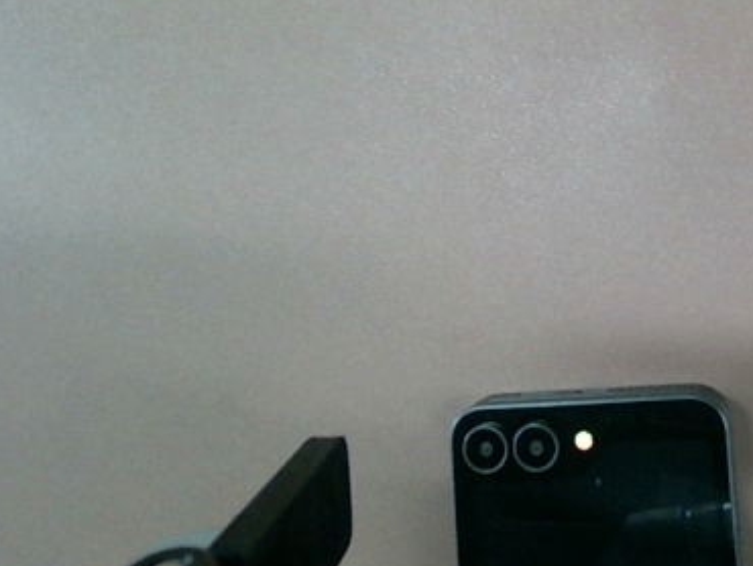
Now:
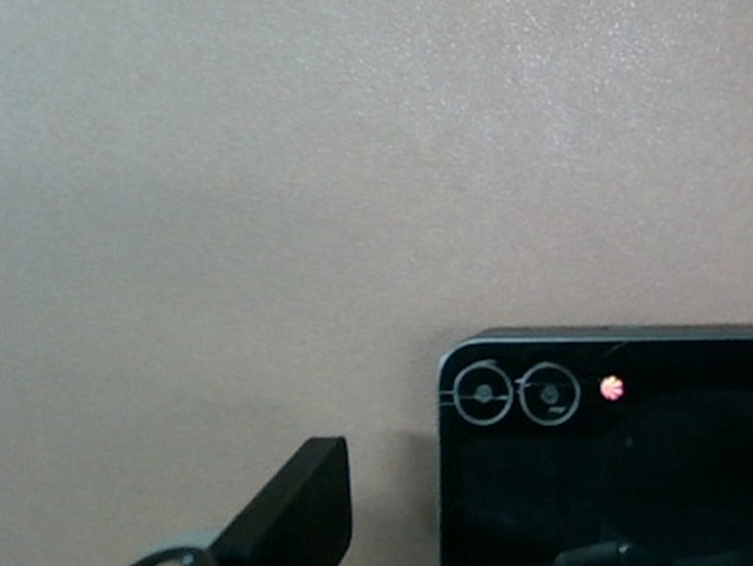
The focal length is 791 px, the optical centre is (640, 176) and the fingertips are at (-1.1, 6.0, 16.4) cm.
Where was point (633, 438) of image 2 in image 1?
[601, 479]
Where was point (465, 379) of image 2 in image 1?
[471, 438]
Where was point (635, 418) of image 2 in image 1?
[603, 463]
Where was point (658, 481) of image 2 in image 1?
[628, 507]
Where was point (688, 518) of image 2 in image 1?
[654, 536]
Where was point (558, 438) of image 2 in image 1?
[544, 481]
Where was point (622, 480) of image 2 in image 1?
[600, 508]
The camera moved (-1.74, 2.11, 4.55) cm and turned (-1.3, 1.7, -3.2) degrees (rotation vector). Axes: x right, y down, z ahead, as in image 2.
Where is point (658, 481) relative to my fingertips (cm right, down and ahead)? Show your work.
Match in image 1: (628, 507)
Lens distortion: small
Corrected for the turn = (628, 507) rotated by (1.3, -1.7, 3.2) degrees = (587, 485)
Parallax in x = 587 - 658 = -71 px
Pixels from centre = 587 - 640 = -53 px
Depth = (focal length × move right - pixels from centre × move ahead) / parallax = (791 × (-1.74) - (-53) × 4.55) / (-71) = (-1376.34 - (-241.15)) / (-71) = -1135.19 / (-71) = 16.0 cm
Right of the camera = (x - centre x) × depth / focal length = (658 - 640) × 16.0 / 791 = 0.4 cm
Down from the camera = (y - centre y) × depth / focal length = (481 - 176) × 16.0 / 791 = 6.2 cm
Offset = (right, down, depth) - fingertips = (0.4, 6.2, 16.0) - (-1.1, 6.0, 16.4) = (1.5, 0.2, -0.4) cm
Between the fingers? yes
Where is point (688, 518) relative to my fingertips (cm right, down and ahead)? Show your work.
Match in image 1: (654, 536)
Lens distortion: small
Corrected for the turn = (654, 536) rotated by (1.3, -1.7, 3.2) degrees = (611, 514)
Parallax in x = 611 - 688 = -77 px
Pixels from centre = 611 - 640 = -29 px
Depth = (focal length × move right - pixels from centre × move ahead) / parallax = (791 × (-1.74) - (-29) × 4.55) / (-77) = (-1376.34 - (-131.95)) / (-77) = -1244.39 / (-77) = 16.2 cm
Right of the camera = (x - centre x) × depth / focal length = (688 - 640) × 16.2 / 791 = 1.0 cm
Down from the camera = (y - centre y) × depth / focal length = (518 - 176) × 16.2 / 791 = 7.0 cm
Offset = (right, down, depth) - fingertips = (1.0, 7.0, 16.2) - (-1.1, 6.0, 16.4) = (2.1, 1.0, -0.2) cm
Between the fingers? maybe
